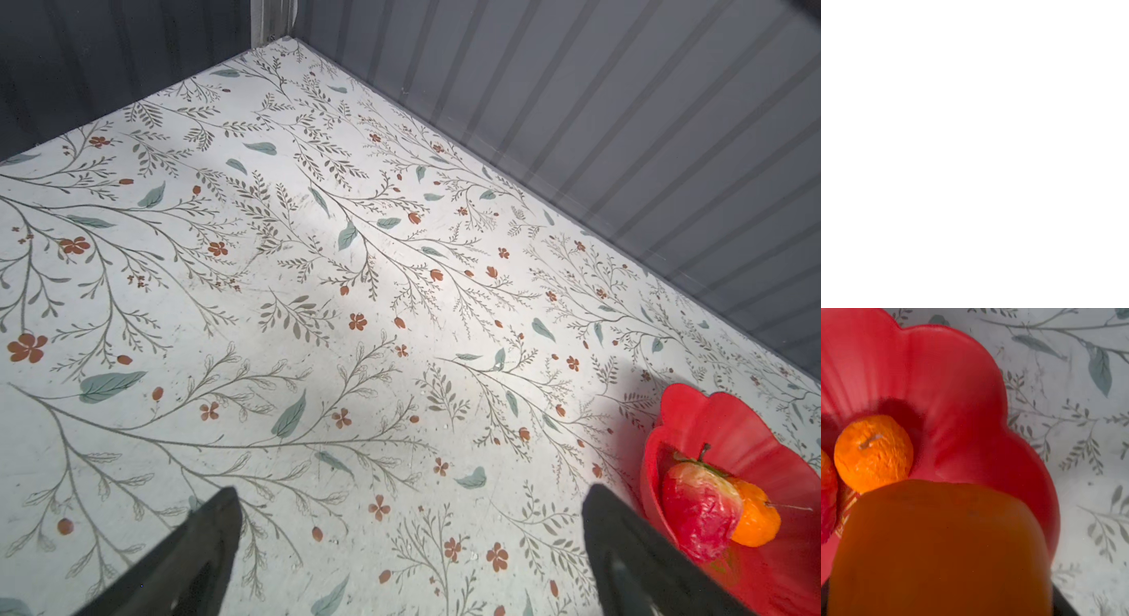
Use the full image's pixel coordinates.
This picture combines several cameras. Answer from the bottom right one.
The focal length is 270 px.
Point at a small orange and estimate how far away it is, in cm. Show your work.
Location: (873, 452)
Endpoints: (835, 465), (910, 439)
Size in the image = √((910 − 835)² + (465 − 439)²) = 79 px
Physical size ≈ 5.1 cm
Distance from the camera = focal length × physical size / size in the image = 270 × 5.1 / 79 = 17.4 cm
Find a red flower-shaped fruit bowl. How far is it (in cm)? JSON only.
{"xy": [860, 363], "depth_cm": 19.9}
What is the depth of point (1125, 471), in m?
0.184
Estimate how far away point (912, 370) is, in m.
0.189
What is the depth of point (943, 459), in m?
0.201
